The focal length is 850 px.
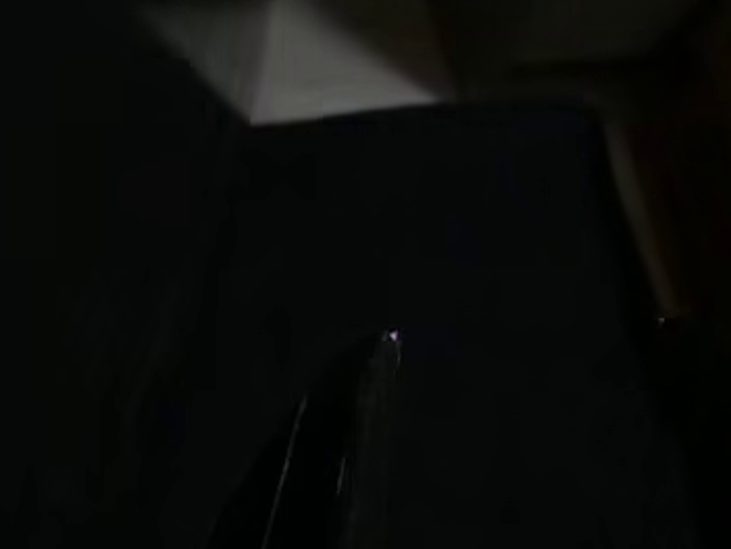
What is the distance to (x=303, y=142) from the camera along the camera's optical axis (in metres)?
0.95

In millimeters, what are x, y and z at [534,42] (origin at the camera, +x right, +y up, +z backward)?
(180, 248, -878)

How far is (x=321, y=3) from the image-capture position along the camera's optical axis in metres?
1.02

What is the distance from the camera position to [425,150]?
3.193 ft

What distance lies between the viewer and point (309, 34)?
1.00m

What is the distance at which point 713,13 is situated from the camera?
0.77 meters

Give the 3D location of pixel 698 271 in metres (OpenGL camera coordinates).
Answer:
(0.356, 0.003, -0.875)

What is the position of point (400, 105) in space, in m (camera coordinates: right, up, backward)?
(0.042, 0.201, -0.992)

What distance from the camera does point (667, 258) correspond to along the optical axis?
0.94 metres

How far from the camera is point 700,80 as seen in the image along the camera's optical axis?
809 millimetres

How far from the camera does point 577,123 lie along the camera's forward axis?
3.322ft

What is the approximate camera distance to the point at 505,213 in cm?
96.5
